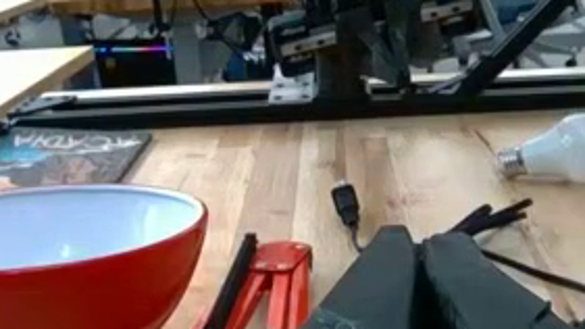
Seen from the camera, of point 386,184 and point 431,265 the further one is point 386,184.
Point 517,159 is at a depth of 57.4 centimeters.
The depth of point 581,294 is 40.8 centimeters.
